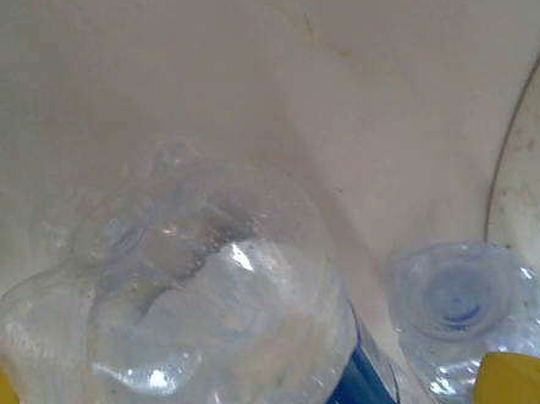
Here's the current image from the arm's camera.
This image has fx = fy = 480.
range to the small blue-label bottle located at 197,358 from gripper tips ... 1 cm
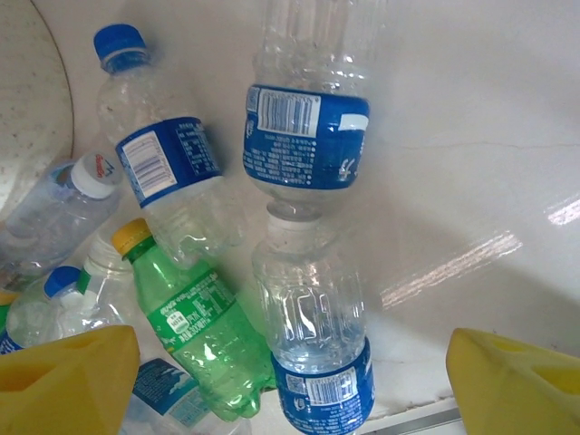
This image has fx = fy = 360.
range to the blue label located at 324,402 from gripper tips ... 13 cm
